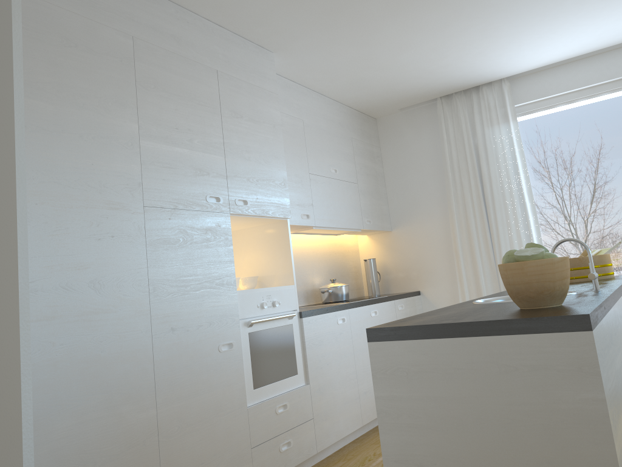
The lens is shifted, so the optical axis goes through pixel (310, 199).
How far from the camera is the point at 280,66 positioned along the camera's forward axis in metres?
3.93

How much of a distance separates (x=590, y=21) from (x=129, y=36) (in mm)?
3113

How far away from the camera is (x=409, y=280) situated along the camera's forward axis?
5.15m

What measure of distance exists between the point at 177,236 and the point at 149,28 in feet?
3.53

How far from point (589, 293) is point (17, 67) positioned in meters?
1.96

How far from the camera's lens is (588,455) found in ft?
4.12

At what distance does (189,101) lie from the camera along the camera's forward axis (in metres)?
2.90

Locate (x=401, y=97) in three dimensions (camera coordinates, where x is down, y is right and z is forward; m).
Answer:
(-0.93, 0.82, 4.91)

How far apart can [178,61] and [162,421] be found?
1.79 m

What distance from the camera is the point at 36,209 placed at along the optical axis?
2.07 meters

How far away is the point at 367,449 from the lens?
356cm

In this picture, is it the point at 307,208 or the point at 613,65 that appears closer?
the point at 307,208

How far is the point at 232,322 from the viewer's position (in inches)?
113

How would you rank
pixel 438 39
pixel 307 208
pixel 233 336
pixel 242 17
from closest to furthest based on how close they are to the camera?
pixel 233 336 → pixel 242 17 → pixel 438 39 → pixel 307 208

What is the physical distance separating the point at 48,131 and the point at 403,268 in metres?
3.72

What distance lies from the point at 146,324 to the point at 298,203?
5.86 ft

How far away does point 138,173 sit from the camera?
2.52 metres

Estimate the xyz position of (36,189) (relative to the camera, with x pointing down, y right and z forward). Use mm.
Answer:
(-39, -1063, 2084)

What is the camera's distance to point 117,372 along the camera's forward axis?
2.23m

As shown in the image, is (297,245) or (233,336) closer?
(233,336)

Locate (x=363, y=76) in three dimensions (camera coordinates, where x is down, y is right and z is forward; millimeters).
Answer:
(-985, 421, 4303)

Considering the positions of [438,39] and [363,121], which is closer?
[438,39]

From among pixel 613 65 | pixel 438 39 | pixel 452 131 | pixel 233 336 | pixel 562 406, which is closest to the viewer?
pixel 562 406
